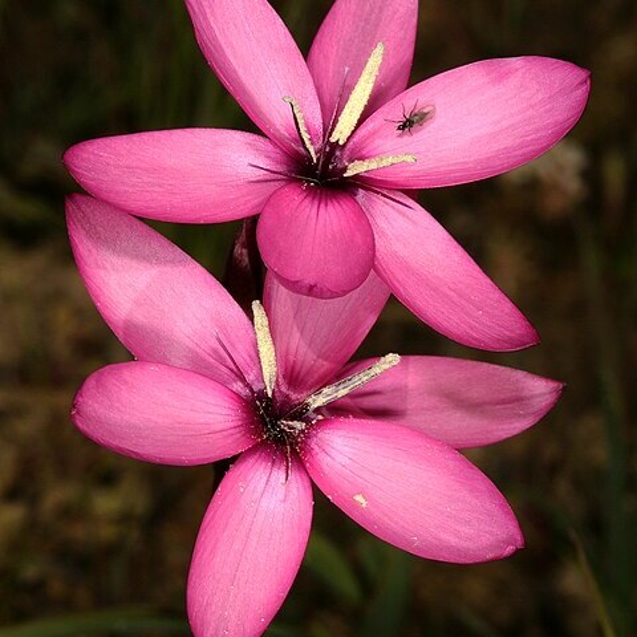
A gripper closing on the pink petal at [474, 121] needs an opening of about 0.010 meters.
Judging from the image, the pink petal at [474, 121] is about 0.022 meters long.
